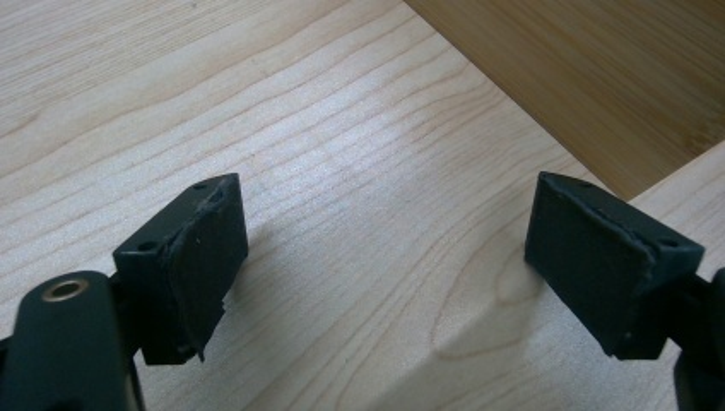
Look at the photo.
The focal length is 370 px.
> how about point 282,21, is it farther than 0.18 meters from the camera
Nope
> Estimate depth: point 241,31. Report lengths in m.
0.134 meters
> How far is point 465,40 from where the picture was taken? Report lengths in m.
0.125 meters
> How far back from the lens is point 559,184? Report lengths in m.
0.084 meters
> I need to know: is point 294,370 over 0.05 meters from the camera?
Yep
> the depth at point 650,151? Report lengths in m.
0.092 meters
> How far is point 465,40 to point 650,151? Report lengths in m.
0.065 meters
